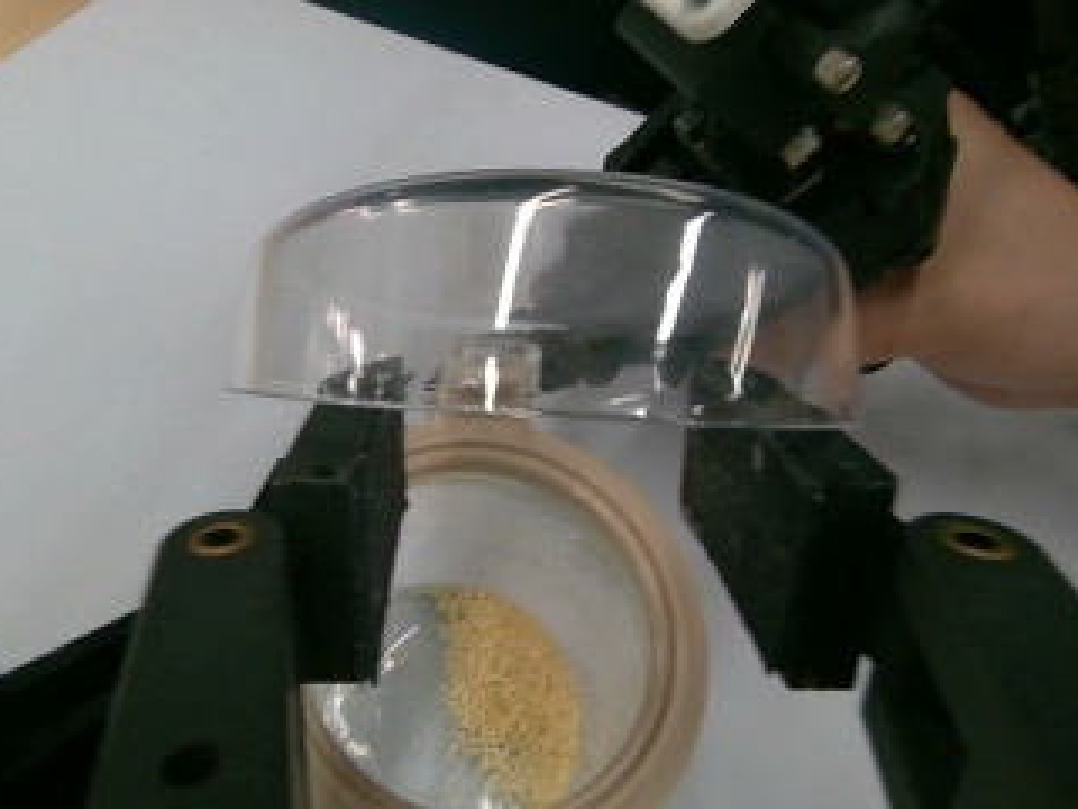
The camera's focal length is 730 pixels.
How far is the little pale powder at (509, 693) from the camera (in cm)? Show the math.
True span ≈ 3.5 cm
Edges: (450, 701), (573, 685)
Span in pixels = √((573 - 450)² + (701 - 685)²) = 124 px
Distance = focal length · true span / span in pixels = 730 · 3.5 / 124 = 20.6 cm
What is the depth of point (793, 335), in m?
0.07
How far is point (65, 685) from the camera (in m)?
0.07
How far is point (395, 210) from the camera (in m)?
0.07
